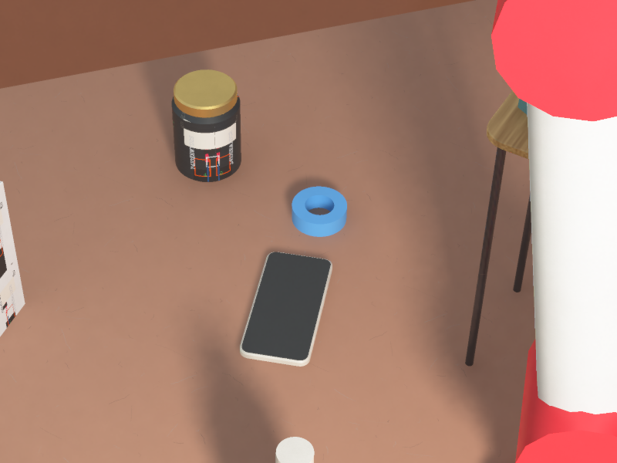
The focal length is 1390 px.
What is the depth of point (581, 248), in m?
0.930
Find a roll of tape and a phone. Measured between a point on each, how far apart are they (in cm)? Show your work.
Roll of tape: pixel (316, 221), depth ≈ 149.2 cm
Phone: pixel (286, 309), depth ≈ 141.4 cm
Offset across the image ≈ 9.5 cm
Depth offset = 149.2 - 141.4 = 7.8 cm
Total distance = √(offset across the image² + depth offset²) = √(9.5² + 7.8²) = 12.3 cm
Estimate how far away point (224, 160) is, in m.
1.540
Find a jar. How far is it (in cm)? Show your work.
Position in the image: (207, 126)
Edge pixels: (205, 69), (207, 181)
Apparent span = √((207 - 205)² + (181 - 69)²) = 112 px
Physical span ≈ 12.4 cm
Distance from the camera = focal length × physical span / apparent span = 1390 × 12.4 / 112 = 153.9 cm
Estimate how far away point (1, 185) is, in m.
1.306
